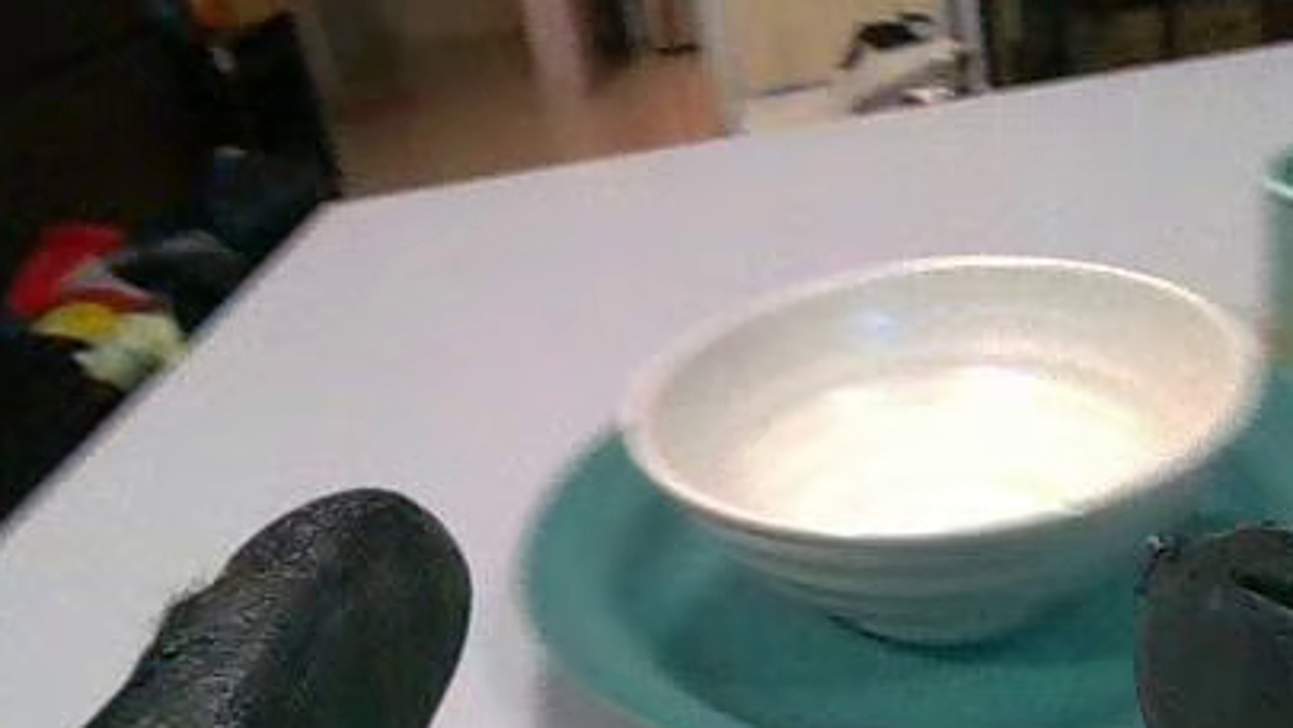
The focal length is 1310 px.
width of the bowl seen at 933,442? My estimate is 14 cm.
